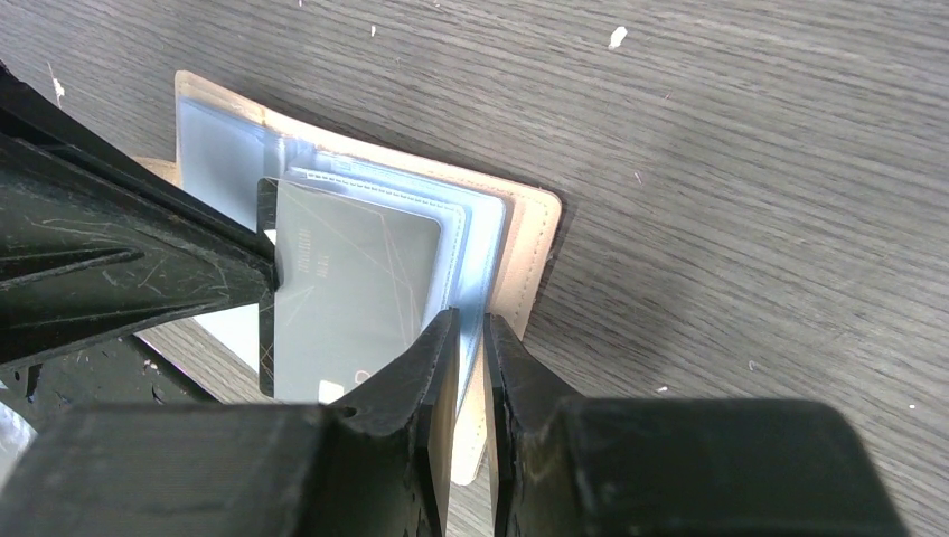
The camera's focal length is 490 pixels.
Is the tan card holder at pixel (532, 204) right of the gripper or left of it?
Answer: Right
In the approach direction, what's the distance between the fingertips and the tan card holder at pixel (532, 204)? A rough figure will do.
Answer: About 2 centimetres
